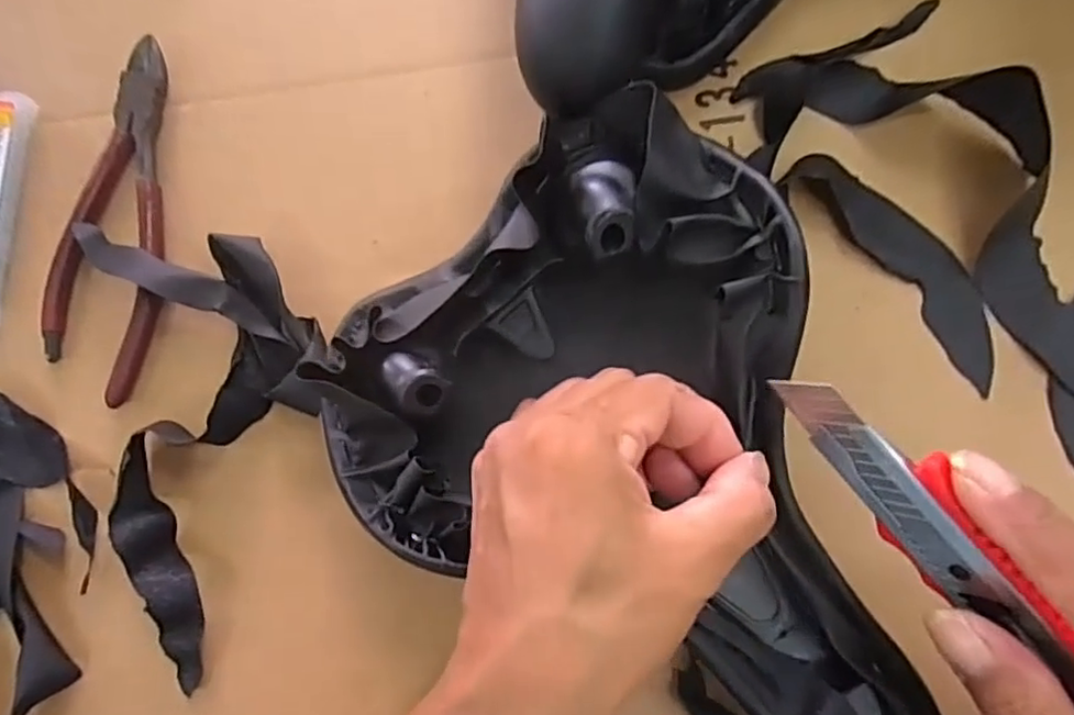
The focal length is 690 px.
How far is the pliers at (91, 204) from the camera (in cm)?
31.4
